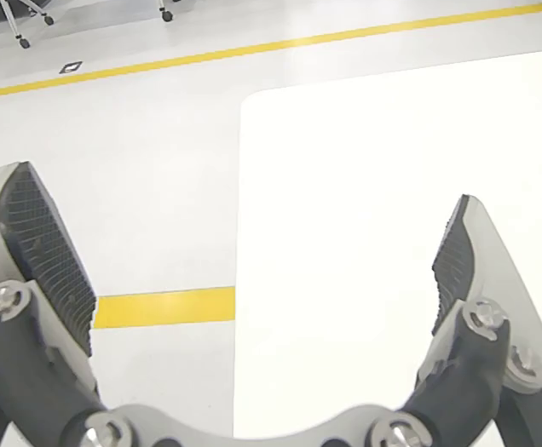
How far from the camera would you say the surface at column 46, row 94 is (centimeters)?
229.1
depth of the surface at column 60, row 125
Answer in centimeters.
204.5
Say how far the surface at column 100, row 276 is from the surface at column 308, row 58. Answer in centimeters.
145.2
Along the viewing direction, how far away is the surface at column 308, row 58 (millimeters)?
2045
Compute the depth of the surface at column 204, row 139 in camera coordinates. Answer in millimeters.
1754
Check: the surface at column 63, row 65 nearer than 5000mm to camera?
yes
